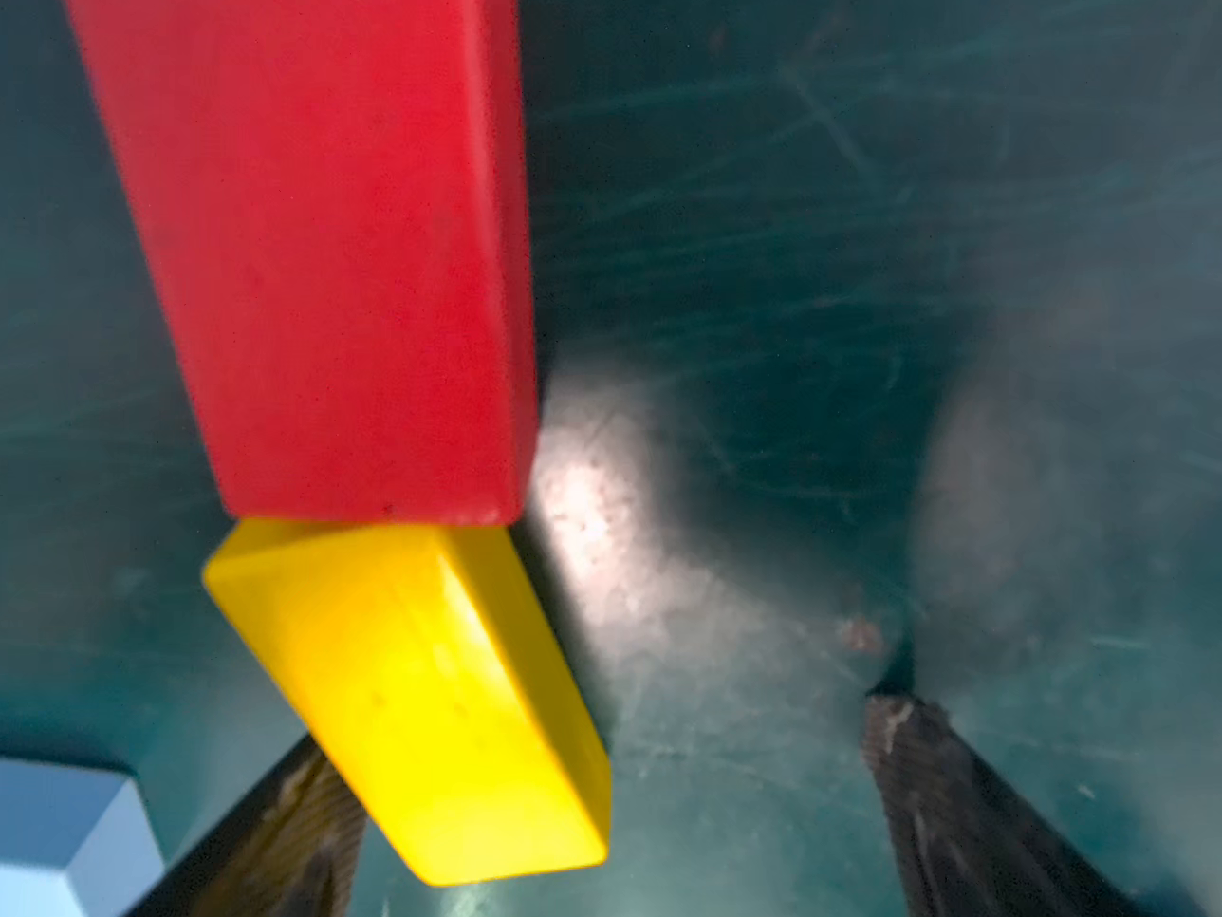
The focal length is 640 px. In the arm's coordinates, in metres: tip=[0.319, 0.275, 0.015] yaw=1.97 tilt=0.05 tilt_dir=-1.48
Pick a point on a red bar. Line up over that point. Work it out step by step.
Red bar: pixel (314, 177)
Going straight down, the gripper lands at: (643, 740)
Gap right in the picture ≈ -0.027 m
Gap up in the picture ≈ 0.080 m
Picture right, in the arm's axes = (cos(yaw), sin(yaw)) = (cos(1.97), sin(1.97)) = (-0.389, 0.921)
Picture up, in the arm's axes = (-sin(yaw), cos(yaw)) = (-0.921, -0.389)
Move = gap right × picture right + gap up × picture up = -0.027 × (-0.389, 0.921) + 0.080 × (-0.921, -0.389) = (-0.063, -0.056) m
Target = tip + move = (0.319, 0.275) + (-0.063, -0.056) = (0.256, 0.219) m
Length of the move = √((-0.063)² + (-0.056)²) = 0.084 m
Lined up before the move (within 0.02 m)? 0.084 ≥ 0.02, so no
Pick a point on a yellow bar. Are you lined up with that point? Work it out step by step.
Yellow bar: pixel (414, 691)
Going straight down, the gripper lands at: (643, 740)
Gap right in the picture ≈ -0.027 m
Gap up in the picture ≈ 0.028 m
Picture right, in the arm's axes = (cos(yaw), sin(yaw)) = (cos(1.97), sin(1.97)) = (-0.389, 0.921)
Picture up, in the arm's axes = (-sin(yaw), cos(yaw)) = (-0.921, -0.389)
Move = gap right × picture right + gap up × picture up = -0.027 × (-0.389, 0.921) + 0.028 × (-0.921, -0.389) = (-0.015, -0.036) m
Target = tip + move = (0.319, 0.275) + (-0.015, -0.036) = (0.304, 0.239) m
Length of the move = √((-0.015)² + (-0.036)²) = 0.039 m
Lined up (within 0.02 m)? 0.039 ≥ 0.02, so no
